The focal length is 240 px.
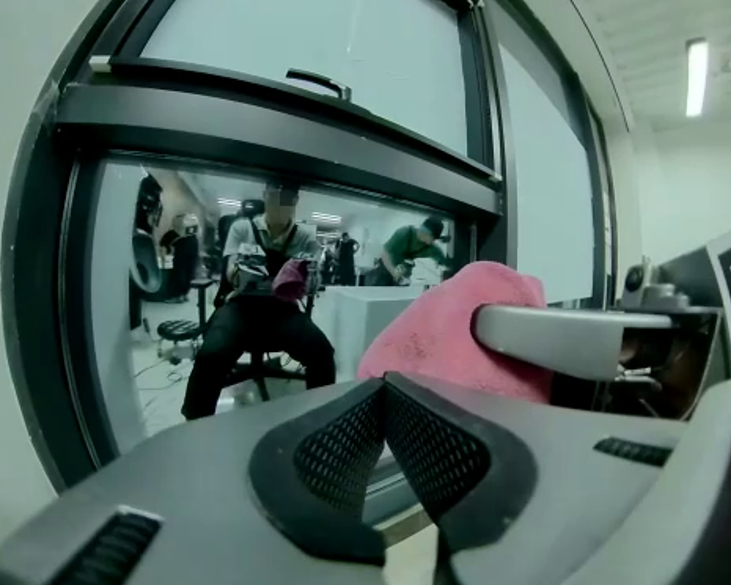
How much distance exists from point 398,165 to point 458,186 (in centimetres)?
16.1

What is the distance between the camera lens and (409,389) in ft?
0.320

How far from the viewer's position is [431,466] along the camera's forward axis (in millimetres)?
78

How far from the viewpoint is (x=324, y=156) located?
31.2 centimetres

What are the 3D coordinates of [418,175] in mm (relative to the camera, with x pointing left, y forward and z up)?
(-98, 396, 216)

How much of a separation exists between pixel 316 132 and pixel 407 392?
35.4cm

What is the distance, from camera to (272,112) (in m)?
0.264

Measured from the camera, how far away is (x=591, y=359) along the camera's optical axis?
0.277 ft

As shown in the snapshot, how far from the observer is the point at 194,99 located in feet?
0.696

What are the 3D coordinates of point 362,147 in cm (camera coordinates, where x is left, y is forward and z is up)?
(0.8, 33.5, 23.2)

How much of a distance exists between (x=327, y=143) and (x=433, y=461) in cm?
37.5

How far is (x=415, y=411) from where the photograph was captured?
0.087 metres

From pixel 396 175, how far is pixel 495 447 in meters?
0.405

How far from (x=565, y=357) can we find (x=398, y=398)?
8.4 cm

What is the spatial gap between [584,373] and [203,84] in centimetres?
47.6

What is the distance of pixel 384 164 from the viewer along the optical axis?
359 mm

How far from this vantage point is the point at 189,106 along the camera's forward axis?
0.695 ft

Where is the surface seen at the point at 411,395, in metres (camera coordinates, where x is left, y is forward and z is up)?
(-0.018, 0.091, -0.042)
